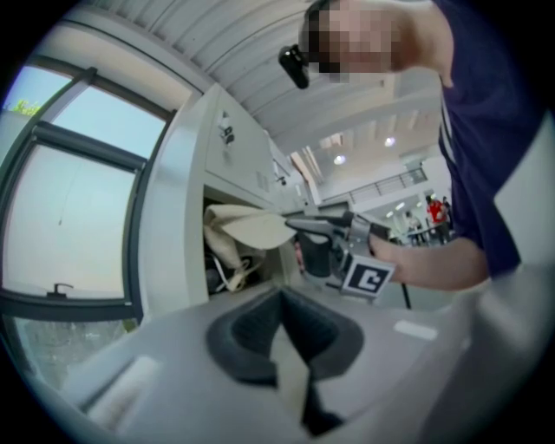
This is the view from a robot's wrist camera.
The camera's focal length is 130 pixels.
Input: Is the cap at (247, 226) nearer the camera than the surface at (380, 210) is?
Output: yes
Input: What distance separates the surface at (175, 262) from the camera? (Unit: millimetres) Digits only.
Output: 157
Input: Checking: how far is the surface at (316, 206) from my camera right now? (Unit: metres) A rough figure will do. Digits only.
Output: 0.40
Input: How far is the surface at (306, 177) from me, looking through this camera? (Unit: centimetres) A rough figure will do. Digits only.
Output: 581
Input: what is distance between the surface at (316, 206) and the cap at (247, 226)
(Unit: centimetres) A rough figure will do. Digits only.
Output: 25
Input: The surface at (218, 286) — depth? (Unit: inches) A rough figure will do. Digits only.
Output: 11
